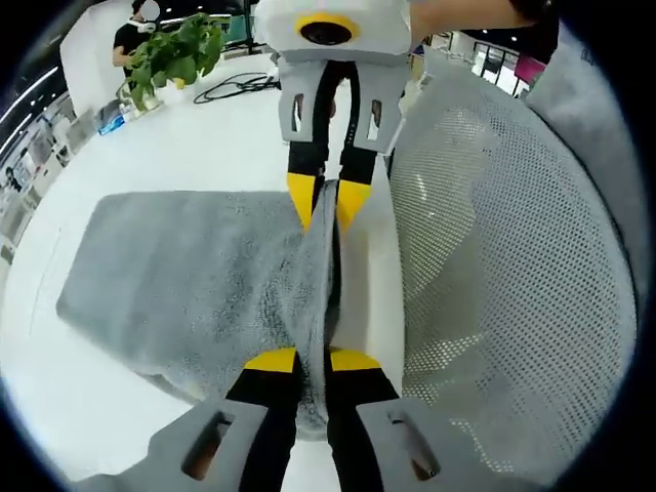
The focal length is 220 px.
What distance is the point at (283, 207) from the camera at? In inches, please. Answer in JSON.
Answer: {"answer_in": 7.4}
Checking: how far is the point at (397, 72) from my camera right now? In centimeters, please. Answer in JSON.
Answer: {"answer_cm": 9.3}
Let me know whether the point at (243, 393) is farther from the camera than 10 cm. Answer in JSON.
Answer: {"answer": false}
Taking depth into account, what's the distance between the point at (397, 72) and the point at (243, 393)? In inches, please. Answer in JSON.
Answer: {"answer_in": 7.1}
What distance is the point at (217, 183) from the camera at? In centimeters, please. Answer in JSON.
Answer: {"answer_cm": 23.2}
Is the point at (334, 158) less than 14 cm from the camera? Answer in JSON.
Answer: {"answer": false}
